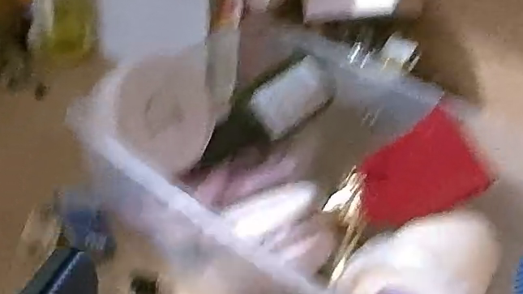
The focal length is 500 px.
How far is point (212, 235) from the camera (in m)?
0.20
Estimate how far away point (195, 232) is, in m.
0.21
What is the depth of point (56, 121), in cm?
33.8
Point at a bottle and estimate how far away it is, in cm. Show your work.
Location: (277, 104)
Endpoints: (242, 92), (280, 141)
Apparent span = √((280 - 242)² + (141 - 92)²) = 62 px
Real span ≈ 3.5 cm
Distance from the camera = focal length × real span / apparent span = 500 × 3.5 / 62 = 28.2 cm
